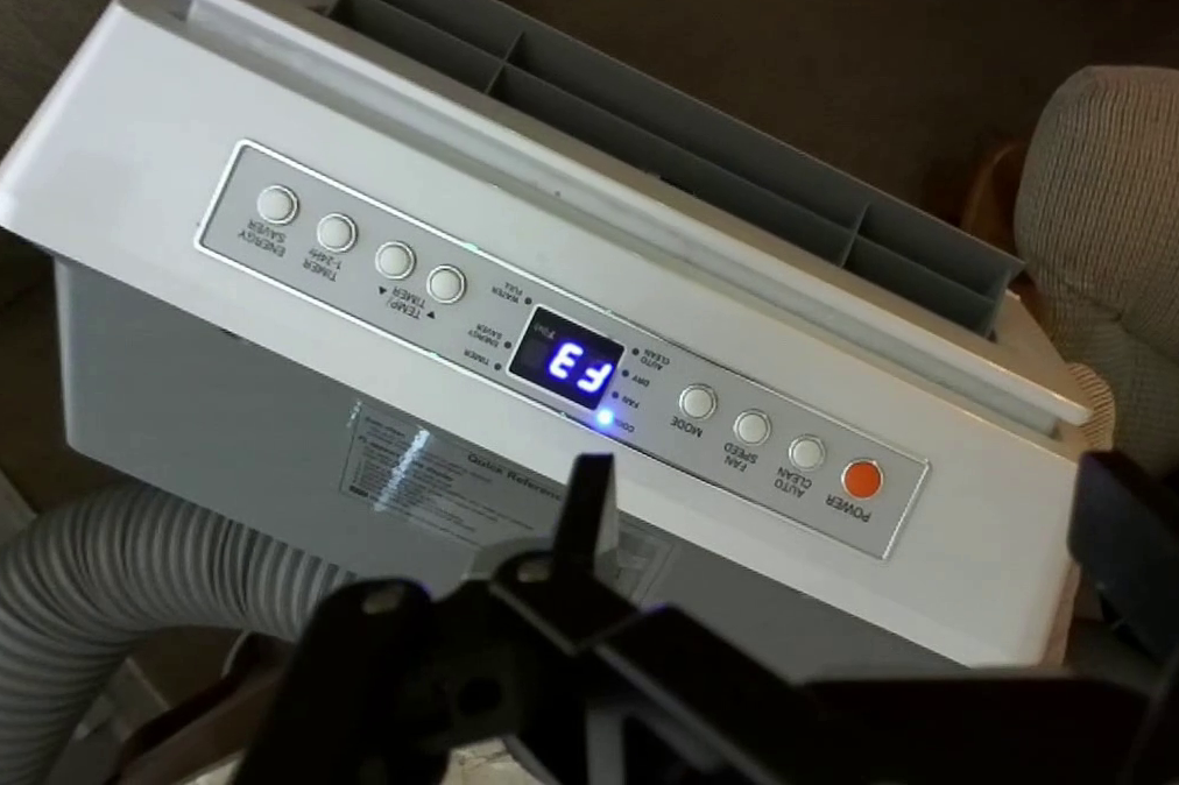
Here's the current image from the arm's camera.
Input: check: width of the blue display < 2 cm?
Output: No
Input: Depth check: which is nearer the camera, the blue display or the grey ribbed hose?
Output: The blue display
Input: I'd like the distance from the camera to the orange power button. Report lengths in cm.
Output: 36.1 cm
